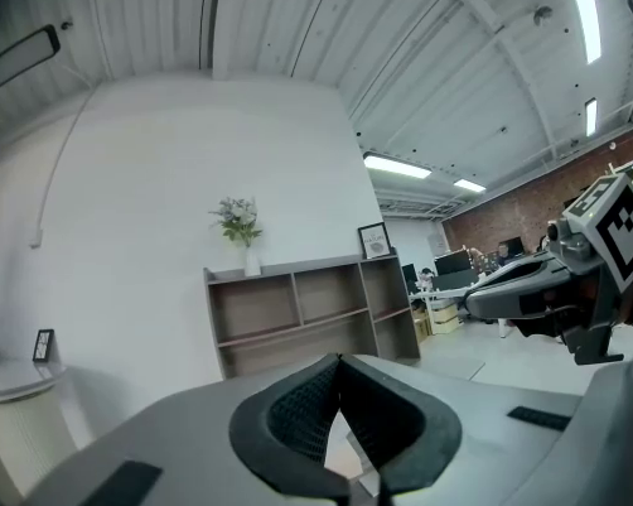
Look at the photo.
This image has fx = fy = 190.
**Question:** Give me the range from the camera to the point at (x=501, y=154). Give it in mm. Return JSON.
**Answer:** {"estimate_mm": 2627}

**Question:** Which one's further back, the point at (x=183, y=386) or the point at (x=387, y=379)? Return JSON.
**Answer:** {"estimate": "point at (x=183, y=386)"}

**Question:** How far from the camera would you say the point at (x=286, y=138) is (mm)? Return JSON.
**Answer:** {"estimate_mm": 1114}

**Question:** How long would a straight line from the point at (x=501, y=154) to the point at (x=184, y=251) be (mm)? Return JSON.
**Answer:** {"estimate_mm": 5103}

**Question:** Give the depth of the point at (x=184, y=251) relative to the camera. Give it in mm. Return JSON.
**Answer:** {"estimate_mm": 757}

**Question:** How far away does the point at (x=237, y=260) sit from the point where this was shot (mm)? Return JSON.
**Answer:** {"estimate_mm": 827}

